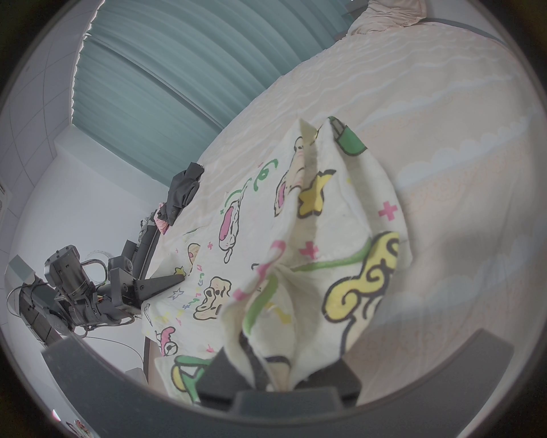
At what distance from the camera does the spot at (223, 157) appear in m? A rough figure will do.
about 0.4 m
Between the spot at (195, 191) and the spot at (214, 123), what's closest to the camera?
the spot at (195, 191)
How far does the camera sit from the spot at (146, 216) in m? A rough figure will do.
about 2.1 m
how far the spot at (146, 216) from the spot at (386, 137)
Use m. A rough figure will do.
about 3.0 m
Estimate the camera's range to the spot at (386, 137). Use m. A rough figure will do.
about 0.1 m
